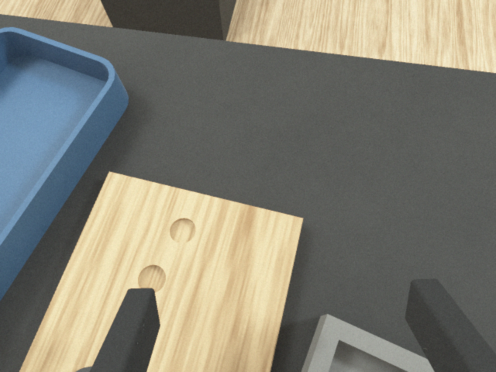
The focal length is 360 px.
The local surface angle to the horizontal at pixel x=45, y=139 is 0 deg.
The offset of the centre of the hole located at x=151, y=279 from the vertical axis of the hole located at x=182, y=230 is 3 cm.
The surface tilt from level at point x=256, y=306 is 0 deg.
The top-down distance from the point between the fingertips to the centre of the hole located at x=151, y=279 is 7 cm.
